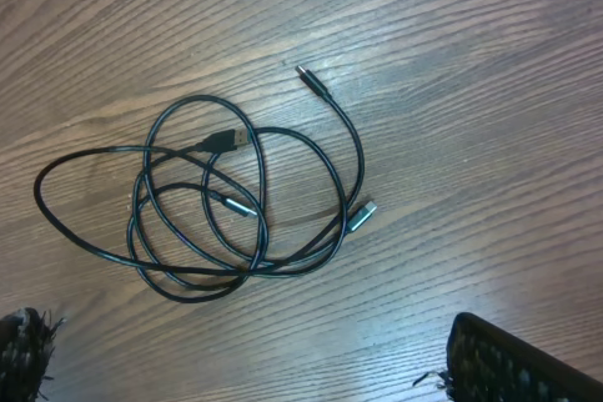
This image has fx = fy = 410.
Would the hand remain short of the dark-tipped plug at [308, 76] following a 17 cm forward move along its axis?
yes
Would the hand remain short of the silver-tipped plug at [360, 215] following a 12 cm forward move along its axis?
yes
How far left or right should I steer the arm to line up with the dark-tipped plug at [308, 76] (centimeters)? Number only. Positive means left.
-4.1
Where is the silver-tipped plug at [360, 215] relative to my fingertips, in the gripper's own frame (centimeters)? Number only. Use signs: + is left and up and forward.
[-8.5, -8.9, 21.9]
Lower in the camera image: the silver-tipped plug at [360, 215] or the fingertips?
the fingertips
